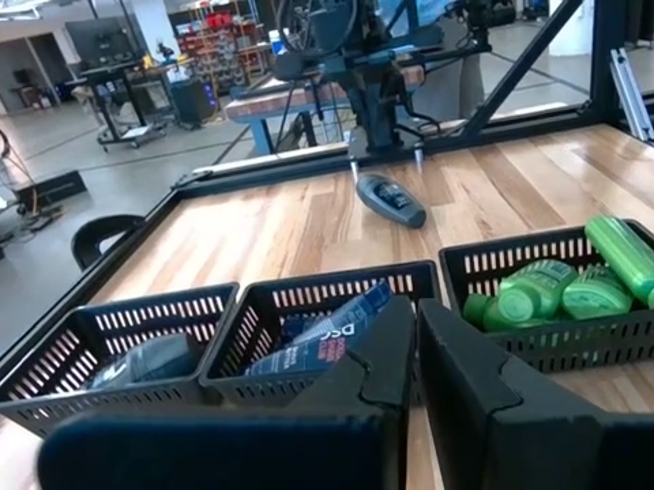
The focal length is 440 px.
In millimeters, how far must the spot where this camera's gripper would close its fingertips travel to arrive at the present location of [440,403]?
29

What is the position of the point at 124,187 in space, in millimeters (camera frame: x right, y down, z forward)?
(-1796, -518, 4153)

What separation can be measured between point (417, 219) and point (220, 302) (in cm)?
24.6

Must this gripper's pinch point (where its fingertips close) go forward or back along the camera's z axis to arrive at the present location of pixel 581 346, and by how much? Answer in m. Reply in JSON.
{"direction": "forward", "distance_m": 0.155}

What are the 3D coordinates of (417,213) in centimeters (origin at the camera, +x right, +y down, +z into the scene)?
(10.8, -3.8, 51.4)

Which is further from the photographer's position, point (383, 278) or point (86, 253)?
point (86, 253)

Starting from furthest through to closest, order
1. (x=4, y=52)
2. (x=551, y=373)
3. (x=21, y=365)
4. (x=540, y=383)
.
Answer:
(x=4, y=52) → (x=21, y=365) → (x=551, y=373) → (x=540, y=383)

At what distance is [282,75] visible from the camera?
19.87 inches

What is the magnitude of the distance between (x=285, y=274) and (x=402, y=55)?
27.2 centimetres

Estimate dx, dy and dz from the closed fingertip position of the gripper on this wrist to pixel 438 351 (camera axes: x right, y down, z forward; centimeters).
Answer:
(-0.1, 0.0, -2.7)

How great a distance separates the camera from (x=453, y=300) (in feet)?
1.022

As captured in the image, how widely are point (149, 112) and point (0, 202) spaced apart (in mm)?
1778

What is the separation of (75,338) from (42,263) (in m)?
3.311

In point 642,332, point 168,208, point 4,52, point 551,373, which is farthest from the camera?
point 4,52

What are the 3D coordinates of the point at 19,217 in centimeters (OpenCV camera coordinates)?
(-268.1, -24.4, 415.3)

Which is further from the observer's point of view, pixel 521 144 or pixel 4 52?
pixel 4 52

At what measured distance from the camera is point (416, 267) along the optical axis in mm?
347

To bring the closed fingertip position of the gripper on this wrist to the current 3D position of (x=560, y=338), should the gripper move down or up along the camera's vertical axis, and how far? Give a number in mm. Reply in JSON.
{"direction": "down", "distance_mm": 37}

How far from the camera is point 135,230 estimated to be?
2.232 feet

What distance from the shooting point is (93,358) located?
0.414 m

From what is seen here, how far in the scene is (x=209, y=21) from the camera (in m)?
4.419

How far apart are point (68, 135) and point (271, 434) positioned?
631.2 cm

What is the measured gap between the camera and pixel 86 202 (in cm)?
403.8

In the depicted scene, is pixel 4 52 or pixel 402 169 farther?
pixel 4 52

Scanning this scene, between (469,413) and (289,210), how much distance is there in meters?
0.614

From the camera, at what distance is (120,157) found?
5.252 m

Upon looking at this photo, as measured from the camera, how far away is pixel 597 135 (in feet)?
2.146
